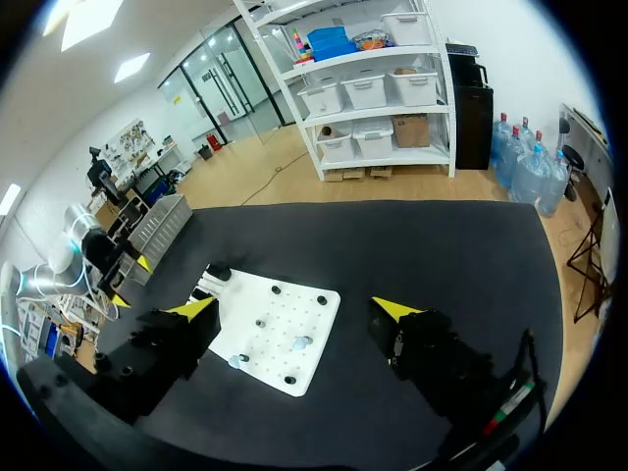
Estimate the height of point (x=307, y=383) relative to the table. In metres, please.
0.000 m

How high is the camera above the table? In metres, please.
0.270 m

